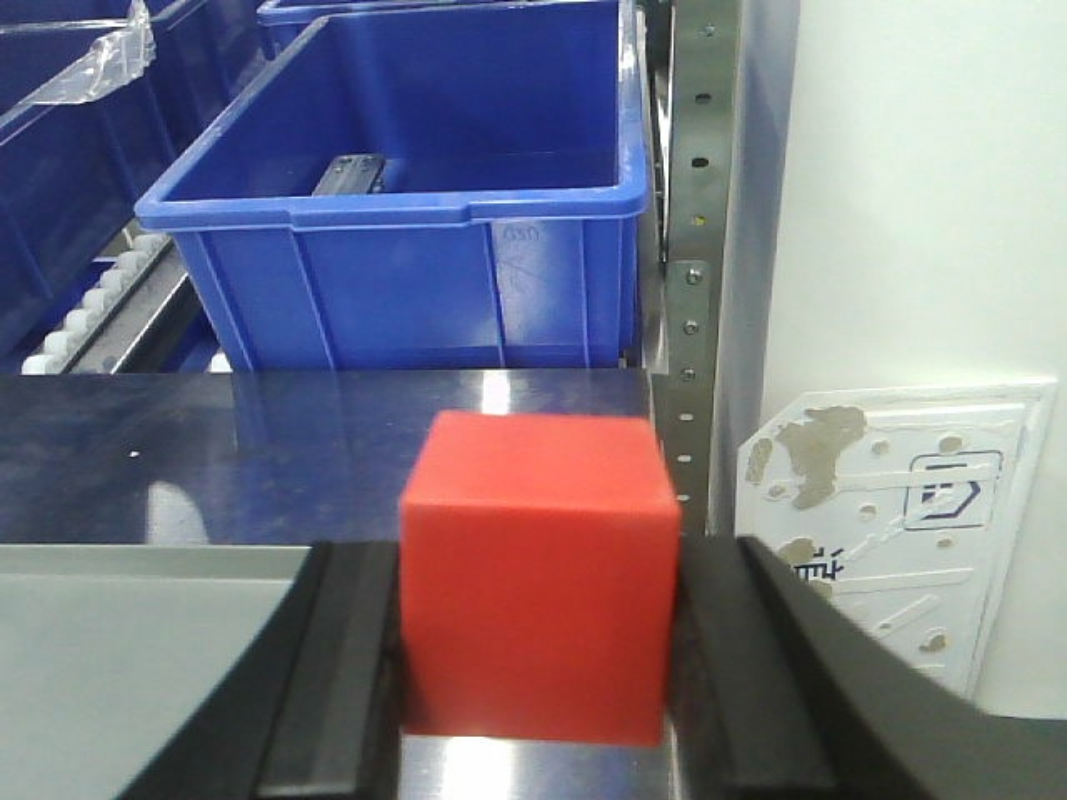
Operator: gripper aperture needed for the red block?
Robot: approximately 3 centimeters
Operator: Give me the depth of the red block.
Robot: approximately 10 centimeters
